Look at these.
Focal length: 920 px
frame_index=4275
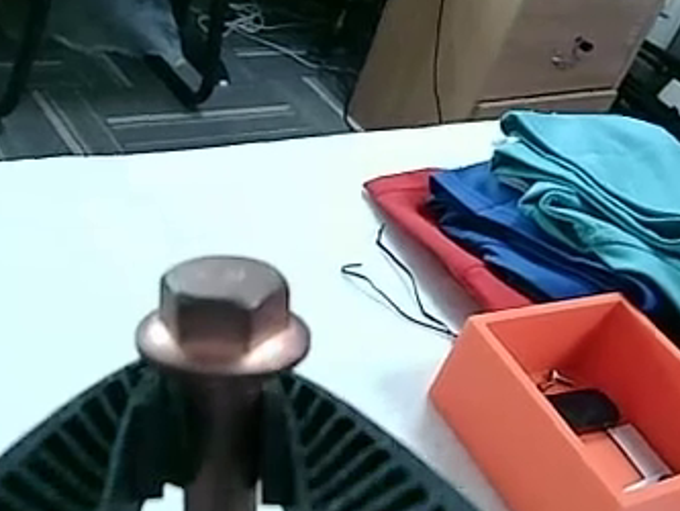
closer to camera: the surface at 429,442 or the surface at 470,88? The surface at 429,442.
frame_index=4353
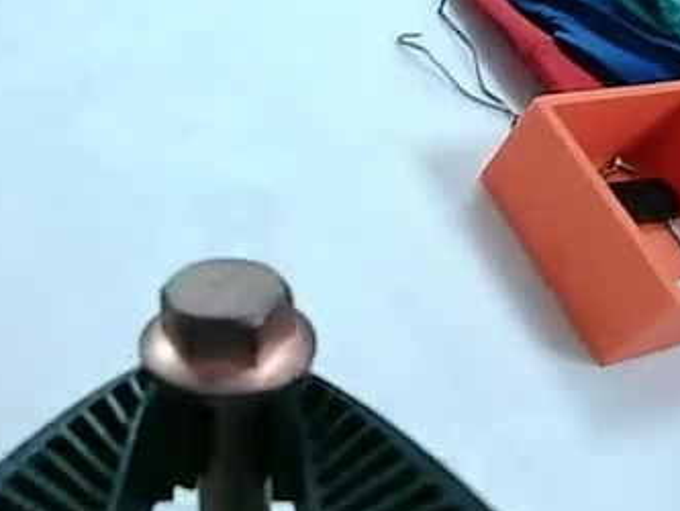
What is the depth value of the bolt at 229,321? Around 11.8 centimeters.
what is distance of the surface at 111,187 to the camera Around 35.5 centimeters.
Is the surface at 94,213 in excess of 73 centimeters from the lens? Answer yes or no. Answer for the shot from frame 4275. No.
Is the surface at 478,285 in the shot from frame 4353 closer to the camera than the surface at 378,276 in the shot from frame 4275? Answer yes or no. Yes.
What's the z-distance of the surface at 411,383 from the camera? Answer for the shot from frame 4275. Around 45.6 centimeters.
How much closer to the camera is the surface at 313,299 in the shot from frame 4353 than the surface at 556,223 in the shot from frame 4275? 15.7 centimeters.
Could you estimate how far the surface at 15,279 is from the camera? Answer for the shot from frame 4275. Around 42.0 centimeters.
